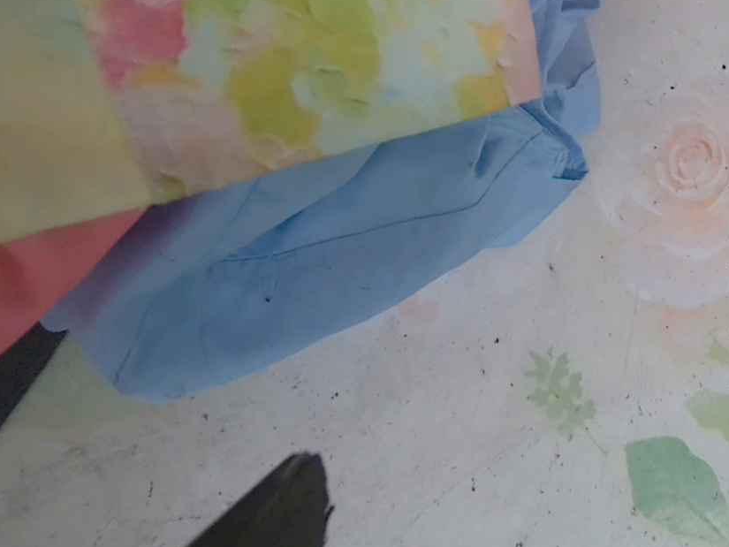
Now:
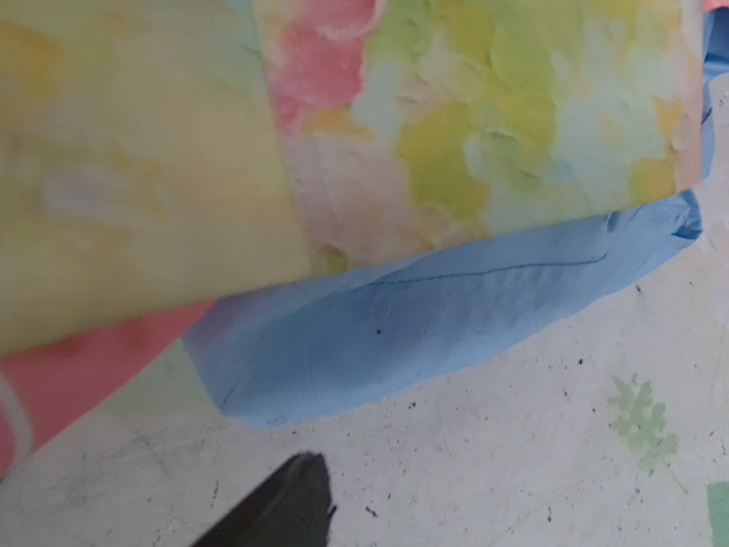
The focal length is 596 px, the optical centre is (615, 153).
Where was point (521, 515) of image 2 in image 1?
[446, 488]
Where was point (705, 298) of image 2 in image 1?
[617, 270]
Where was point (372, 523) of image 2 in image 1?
hidden
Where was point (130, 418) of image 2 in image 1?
[64, 430]
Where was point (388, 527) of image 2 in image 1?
hidden
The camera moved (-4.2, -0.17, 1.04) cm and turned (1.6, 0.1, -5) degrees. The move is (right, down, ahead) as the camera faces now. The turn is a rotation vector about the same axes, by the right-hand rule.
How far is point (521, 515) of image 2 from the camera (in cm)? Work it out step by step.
Match in image 1: (446, 488)
Lens distortion: small, but non-square pixels can throw off triangulation
Depth ≈ 21.4 cm
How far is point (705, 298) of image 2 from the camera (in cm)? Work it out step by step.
Match in image 1: (617, 270)
Lens distortion: small, but non-square pixels can throw off triangulation
Depth ≈ 24.9 cm
